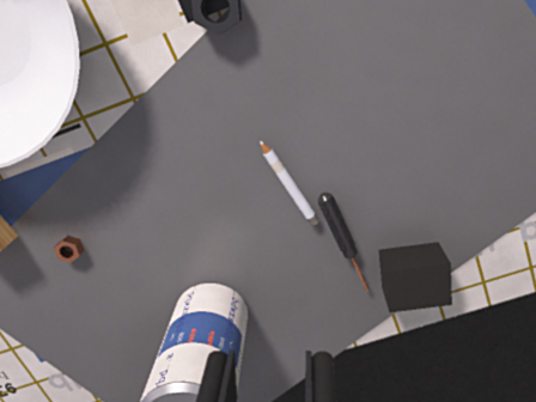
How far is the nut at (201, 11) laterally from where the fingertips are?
6.2 cm left.
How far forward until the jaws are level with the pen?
Around 23.5 cm.
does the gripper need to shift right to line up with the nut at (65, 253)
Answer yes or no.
No.
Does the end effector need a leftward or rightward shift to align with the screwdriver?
Right.
